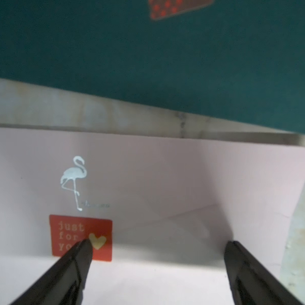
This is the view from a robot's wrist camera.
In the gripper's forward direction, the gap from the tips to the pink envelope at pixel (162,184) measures 0.8 cm.
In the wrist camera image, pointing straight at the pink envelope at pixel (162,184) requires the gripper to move up.
